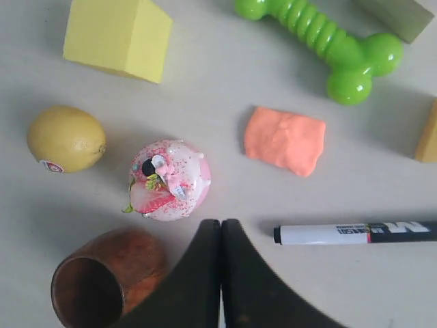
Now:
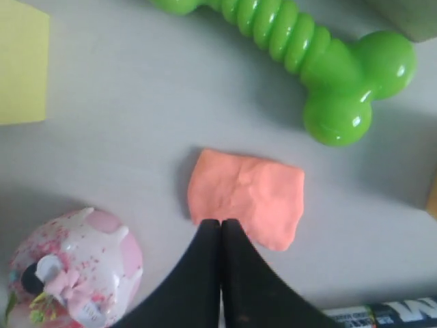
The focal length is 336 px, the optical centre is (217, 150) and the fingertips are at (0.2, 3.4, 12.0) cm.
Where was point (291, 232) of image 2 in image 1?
[313, 163]
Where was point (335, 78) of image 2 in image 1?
[346, 59]
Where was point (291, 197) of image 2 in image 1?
[314, 138]
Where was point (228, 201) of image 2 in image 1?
[271, 139]
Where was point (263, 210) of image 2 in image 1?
[294, 145]
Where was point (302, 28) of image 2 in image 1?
[327, 28]
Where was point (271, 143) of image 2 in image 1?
[304, 106]
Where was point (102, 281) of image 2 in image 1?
[187, 175]
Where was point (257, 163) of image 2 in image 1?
[292, 116]
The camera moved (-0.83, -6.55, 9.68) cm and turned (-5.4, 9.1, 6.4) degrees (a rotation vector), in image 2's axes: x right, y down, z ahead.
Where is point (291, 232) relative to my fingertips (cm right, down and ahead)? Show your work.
In image 1: (313, 163)
Lens distortion: small
With the camera's turn undone = (313, 163) rotated by (5.4, -9.1, -6.4) degrees = (257, 124)
Disparity in y = 124 - 232 = -108 px
Pixels from centre = 124 - 150 = -26 px
Depth = (focal length · move down - pixels from centre · move ahead) / disparity = (336 · (-6.55) - (-26) · 9.68) / (-108) = (-2200.8 - (-251.68)) / (-108) = -1949.12 / (-108) = 18.0 cm
Right of the camera = (x - centre x) · depth / focal length = (291 - 217) · 18.0 / 336 = 4.0 cm
Down from the camera = (y - centre y) · depth / focal length = (232 - 150) · 18.0 / 336 = 4.4 cm
Offset = (right, down, depth) - fingertips = (4.0, 4.4, 18.0) - (0.2, 3.4, 12.0) = (3.8, 1.0, 6.0) cm
Between the fingers? no
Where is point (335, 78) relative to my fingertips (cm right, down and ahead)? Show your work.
In image 1: (346, 59)
Lens distortion: small
With the camera's turn undone = (346, 59) rotated by (5.4, -9.1, -6.4) degrees = (279, 18)
Disparity in y = 18 - 78 = -60 px
Pixels from centre = 18 - 150 = -132 px
Depth = (focal length · move down - pixels from centre · move ahead) / disparity = (336 · (-6.55) - (-132) · 9.68) / (-60) = (-2200.8 - (-1277.76)) / (-60) = -923.04 / (-60) = 15.4 cm
Right of the camera = (x - centre x) · depth / focal length = (335 - 217) · 15.4 / 336 = 5.4 cm
Down from the camera = (y - centre y) · depth / focal length = (78 - 150) · 15.4 / 336 = -3.3 cm
Offset = (right, down, depth) - fingertips = (5.4, -3.3, 15.4) - (0.2, 3.4, 12.0) = (5.2, -6.7, 3.4) cm
Between the fingers? no
